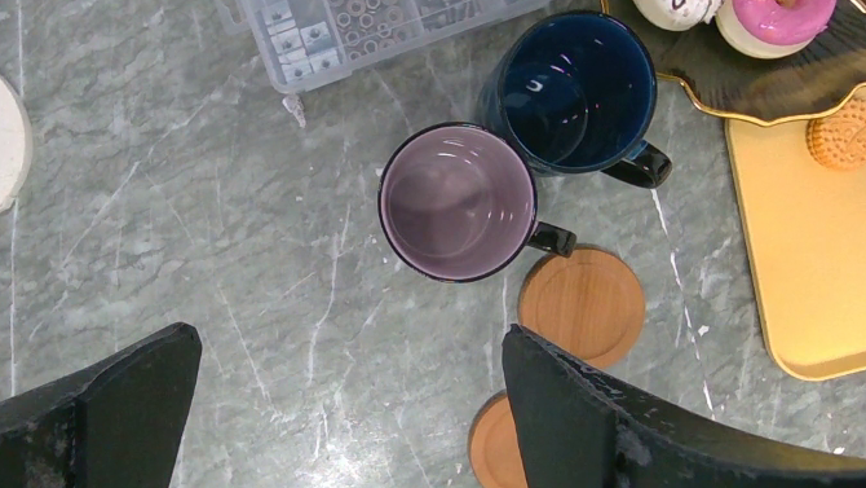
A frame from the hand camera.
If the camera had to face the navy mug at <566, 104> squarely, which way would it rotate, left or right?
Right

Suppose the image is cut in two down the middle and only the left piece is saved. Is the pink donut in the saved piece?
No

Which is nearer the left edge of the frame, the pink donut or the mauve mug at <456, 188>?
The mauve mug

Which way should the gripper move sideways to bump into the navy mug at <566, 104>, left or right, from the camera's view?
Right

